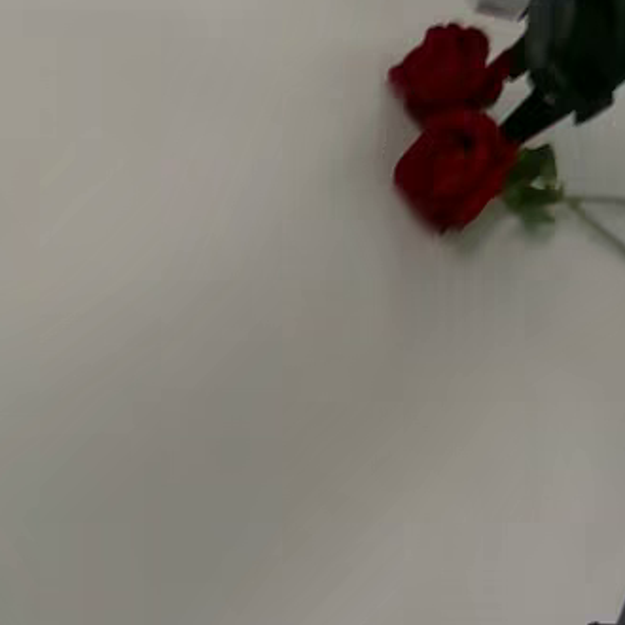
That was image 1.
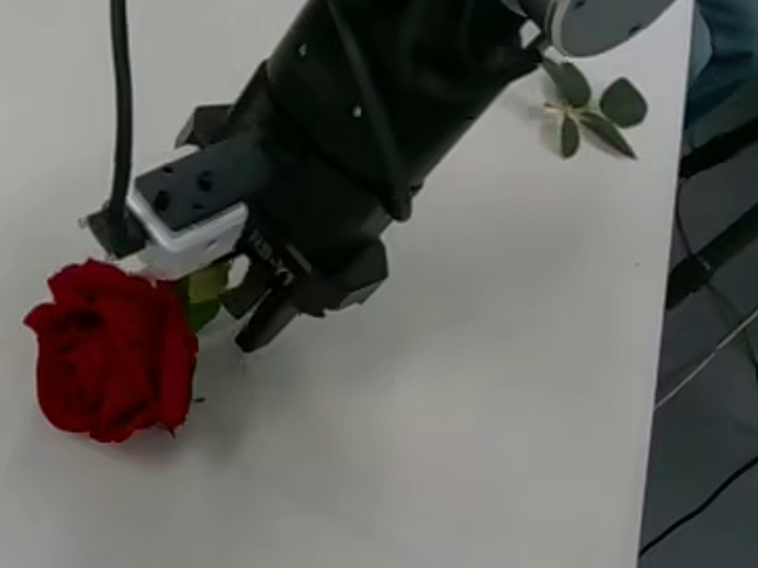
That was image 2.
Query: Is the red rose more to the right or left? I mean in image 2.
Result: left
